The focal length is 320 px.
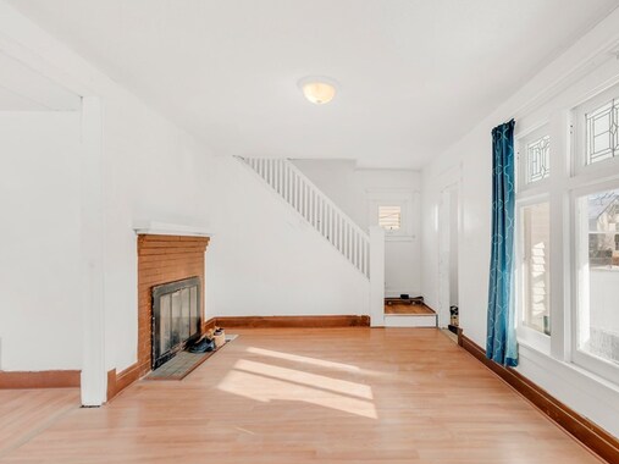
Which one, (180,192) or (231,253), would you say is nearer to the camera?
(180,192)

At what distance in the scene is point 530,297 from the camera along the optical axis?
114 inches

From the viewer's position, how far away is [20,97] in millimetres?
2996

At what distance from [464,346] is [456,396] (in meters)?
1.39

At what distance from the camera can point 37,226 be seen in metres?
3.27

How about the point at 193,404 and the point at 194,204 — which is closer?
the point at 193,404

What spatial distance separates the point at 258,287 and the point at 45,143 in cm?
320

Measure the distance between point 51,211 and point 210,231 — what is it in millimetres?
1833

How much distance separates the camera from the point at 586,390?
1.99m

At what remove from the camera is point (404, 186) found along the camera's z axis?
21.0 feet

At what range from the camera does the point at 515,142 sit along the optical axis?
9.75 ft

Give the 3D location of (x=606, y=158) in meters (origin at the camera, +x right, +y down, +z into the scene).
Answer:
(1.99, -0.50, 1.99)

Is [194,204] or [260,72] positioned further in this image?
[194,204]

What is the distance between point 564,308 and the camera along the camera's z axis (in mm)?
2242

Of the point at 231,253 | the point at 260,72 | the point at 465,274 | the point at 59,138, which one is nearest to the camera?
the point at 260,72

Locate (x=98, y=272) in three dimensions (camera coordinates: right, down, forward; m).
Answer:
(-1.72, 0.34, 2.86)

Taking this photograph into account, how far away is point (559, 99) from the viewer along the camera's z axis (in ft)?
7.62

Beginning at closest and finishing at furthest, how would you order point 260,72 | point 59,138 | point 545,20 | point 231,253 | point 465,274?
1. point 545,20
2. point 260,72
3. point 59,138
4. point 465,274
5. point 231,253

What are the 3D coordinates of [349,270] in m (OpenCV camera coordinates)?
(0.69, 0.64, 5.32)

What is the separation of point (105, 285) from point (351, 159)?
3908 millimetres

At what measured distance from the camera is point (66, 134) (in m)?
3.29

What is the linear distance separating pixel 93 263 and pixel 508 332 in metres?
3.65

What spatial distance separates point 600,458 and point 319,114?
3.61 m
